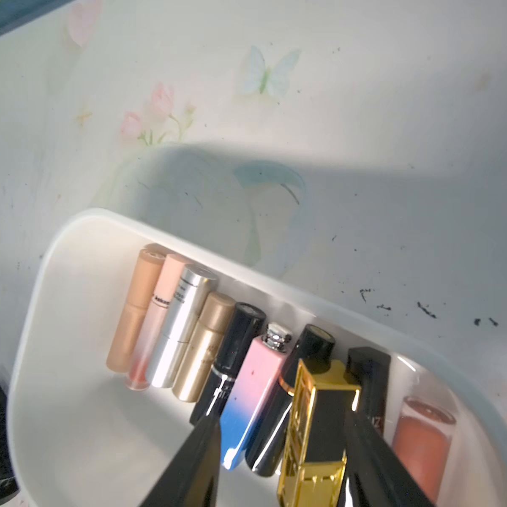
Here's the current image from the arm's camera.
Query: Would moving the gripper 0.14 m in its pointing direction leave it still before the white storage box at (98,437)? True or false?
Result: False.
Query: From the wrist cam's point of view, where is the white storage box at (98,437) relative to the gripper's aim, horizontally and vertically? Answer in a sentence.
Result: That's 0.129 m to the left and 0.109 m down.
